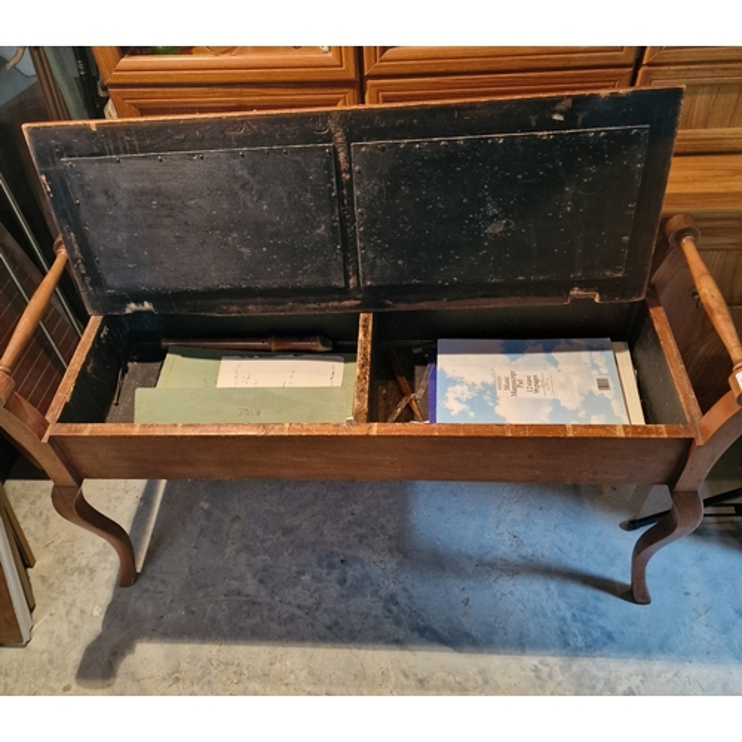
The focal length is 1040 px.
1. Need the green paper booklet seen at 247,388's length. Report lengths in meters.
0.342 m.
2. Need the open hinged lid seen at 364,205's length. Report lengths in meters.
0.867 m.
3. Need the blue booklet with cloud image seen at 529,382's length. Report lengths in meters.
0.290 m.
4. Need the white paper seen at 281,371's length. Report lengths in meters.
0.198 m.
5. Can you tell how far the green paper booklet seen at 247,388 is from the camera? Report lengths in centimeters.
163.7 cm.
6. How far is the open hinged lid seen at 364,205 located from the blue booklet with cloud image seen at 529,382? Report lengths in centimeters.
38.6 cm.
